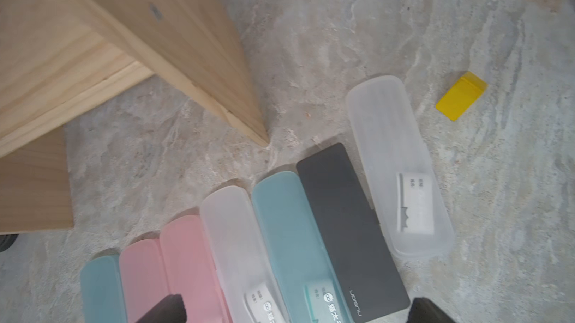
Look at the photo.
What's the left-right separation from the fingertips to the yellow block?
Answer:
right by 198 mm
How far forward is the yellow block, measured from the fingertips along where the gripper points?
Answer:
~233 mm
